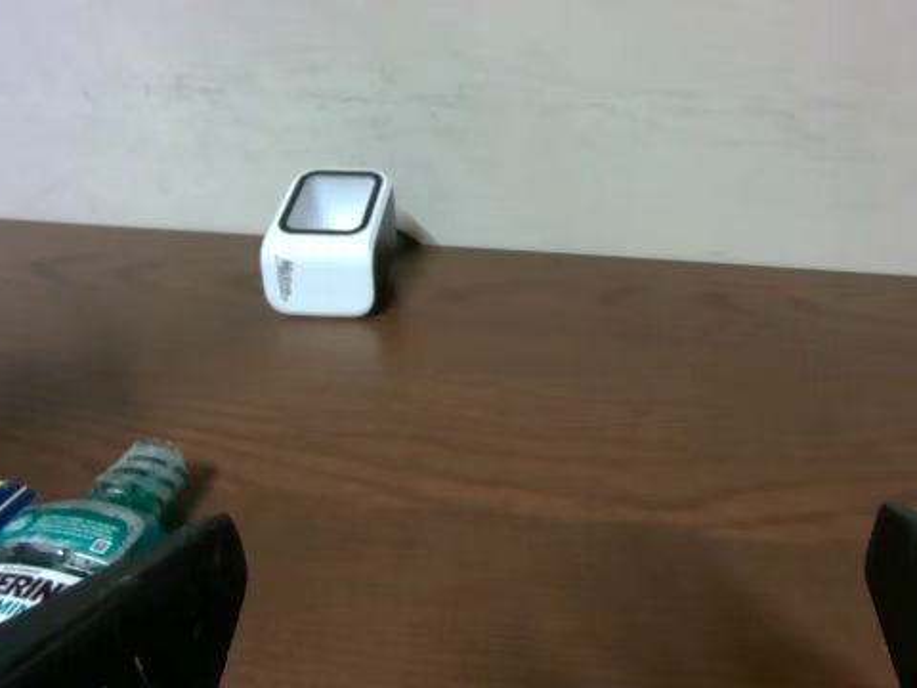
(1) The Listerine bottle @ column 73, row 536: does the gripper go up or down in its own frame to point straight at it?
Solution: down
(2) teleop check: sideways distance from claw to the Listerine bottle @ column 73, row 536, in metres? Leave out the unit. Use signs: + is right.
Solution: -0.189
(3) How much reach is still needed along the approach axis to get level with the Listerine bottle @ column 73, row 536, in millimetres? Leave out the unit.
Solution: 118
